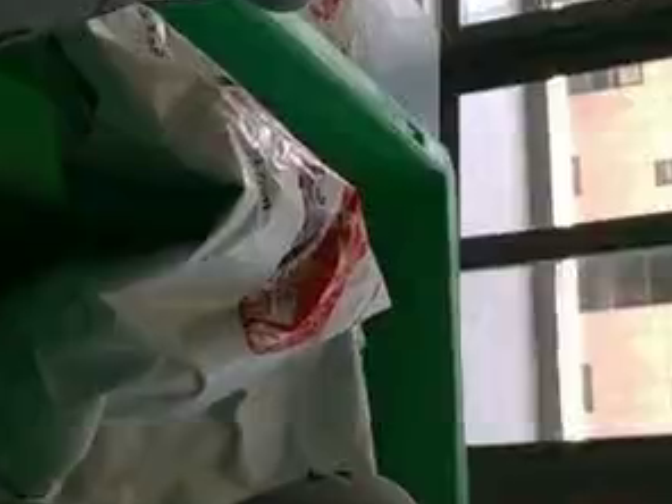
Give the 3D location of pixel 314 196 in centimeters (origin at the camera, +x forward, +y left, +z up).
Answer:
(21.9, 0.4, 1.3)

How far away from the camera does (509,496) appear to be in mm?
1299

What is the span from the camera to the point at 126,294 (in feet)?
0.669

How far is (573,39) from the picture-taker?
140.0 centimetres

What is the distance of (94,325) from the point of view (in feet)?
0.676

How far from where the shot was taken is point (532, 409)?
134.4cm

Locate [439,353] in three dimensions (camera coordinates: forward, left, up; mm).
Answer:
(355, -38, -37)

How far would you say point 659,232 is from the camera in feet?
4.297

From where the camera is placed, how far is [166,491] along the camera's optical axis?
27.9 centimetres

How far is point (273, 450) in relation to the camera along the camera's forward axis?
0.284 metres
